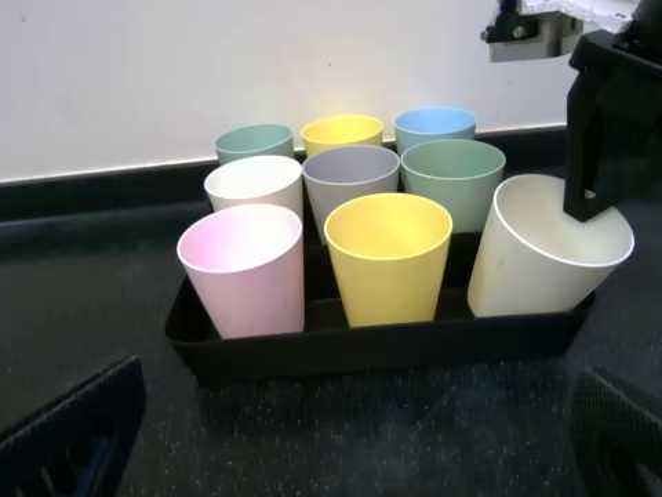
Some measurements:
1. Give the depth of point column 497, row 365 relative to the camera. (Unit: inches)
about 12.7 inches
2. Guess how far point column 566, row 427 is from the lens. (Unit: inches)
about 10.8 inches
3. Of point column 257, row 21 and point column 363, row 210, is the latter farther from the camera? Reply YES or NO.
NO
4. is point column 415, row 44 closer than 50 inches to the camera
Reply YES or NO.
YES
